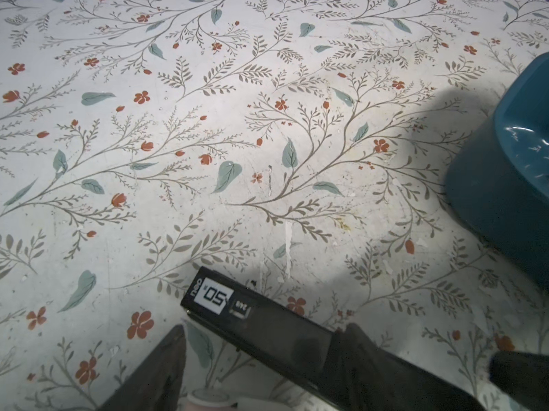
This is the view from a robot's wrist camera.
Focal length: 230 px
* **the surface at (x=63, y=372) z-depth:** 136 millimeters
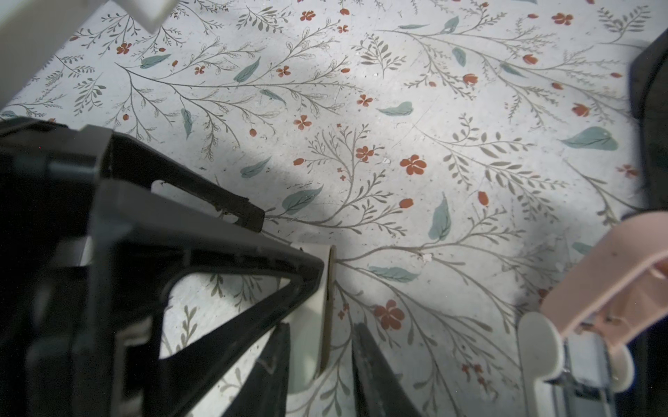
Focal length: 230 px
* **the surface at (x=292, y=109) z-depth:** 201 millimeters
